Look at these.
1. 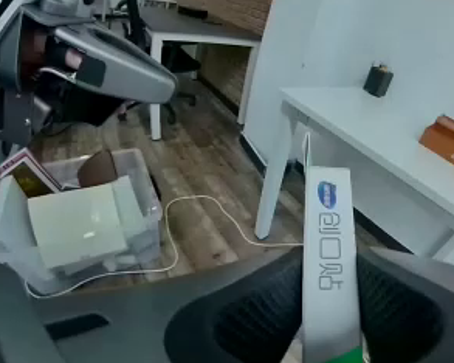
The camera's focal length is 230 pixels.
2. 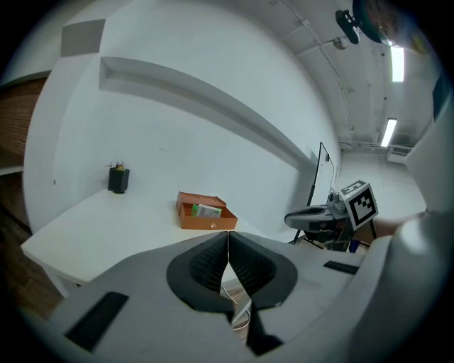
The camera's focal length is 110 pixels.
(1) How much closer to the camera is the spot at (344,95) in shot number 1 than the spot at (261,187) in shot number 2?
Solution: 0.316 m
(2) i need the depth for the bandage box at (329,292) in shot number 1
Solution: 0.092 m
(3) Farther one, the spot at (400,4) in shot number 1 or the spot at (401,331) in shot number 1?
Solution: The spot at (400,4) in shot number 1
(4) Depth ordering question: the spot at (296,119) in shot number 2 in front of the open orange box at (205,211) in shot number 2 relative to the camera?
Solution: No
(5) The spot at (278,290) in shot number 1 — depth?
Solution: 0.092 m
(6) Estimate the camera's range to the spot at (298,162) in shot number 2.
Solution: 1.498 m
